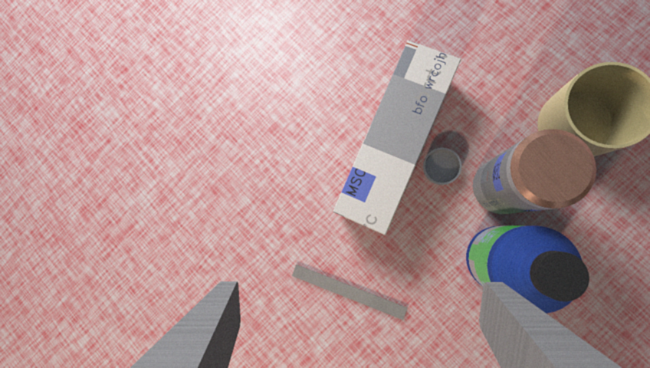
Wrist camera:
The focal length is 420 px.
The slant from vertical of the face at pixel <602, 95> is 3 degrees.
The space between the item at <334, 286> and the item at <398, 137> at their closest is 6 centimeters.
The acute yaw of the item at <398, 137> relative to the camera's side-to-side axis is 66 degrees.
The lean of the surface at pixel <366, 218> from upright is 90 degrees.
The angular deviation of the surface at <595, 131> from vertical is 90 degrees.
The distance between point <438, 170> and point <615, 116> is 17 centimeters.
